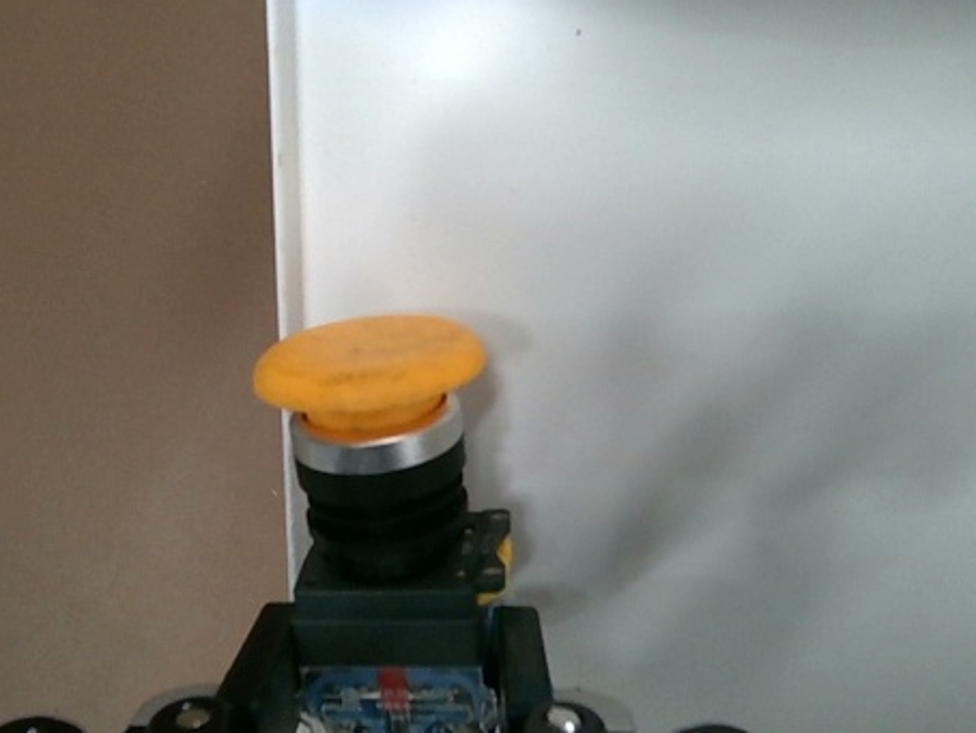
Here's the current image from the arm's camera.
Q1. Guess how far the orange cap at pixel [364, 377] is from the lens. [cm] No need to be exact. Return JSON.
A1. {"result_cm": 13}

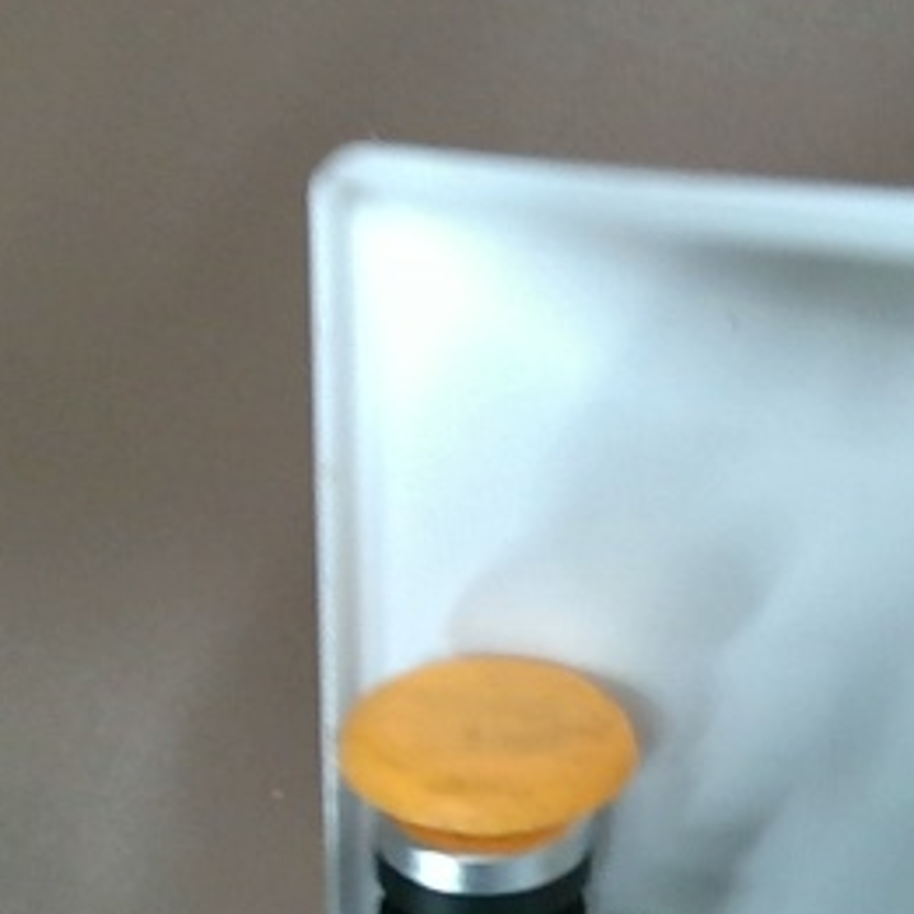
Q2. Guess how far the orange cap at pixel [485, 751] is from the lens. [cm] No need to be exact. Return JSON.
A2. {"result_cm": 17}

